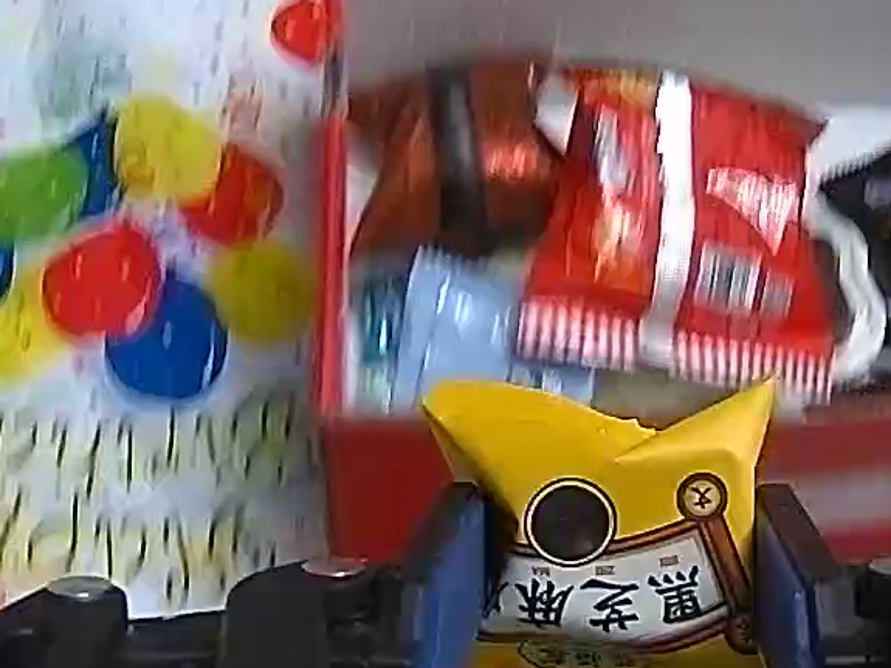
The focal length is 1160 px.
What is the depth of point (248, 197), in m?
0.41
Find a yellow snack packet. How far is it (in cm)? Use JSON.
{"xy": [614, 633], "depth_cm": 13.7}
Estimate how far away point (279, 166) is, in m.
0.42
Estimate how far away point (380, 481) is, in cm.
25.2
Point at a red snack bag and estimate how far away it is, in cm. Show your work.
Pixel: (674, 247)
Edge pixels: (553, 210), (809, 243)
Span in the image = sqrt((809 - 553)^2 + (243 - 210)^2) = 258 px
Actual span: about 7.9 cm
Distance = focal length * actual span / span in the image = 1160 * 7.9 / 258 = 35.5 cm
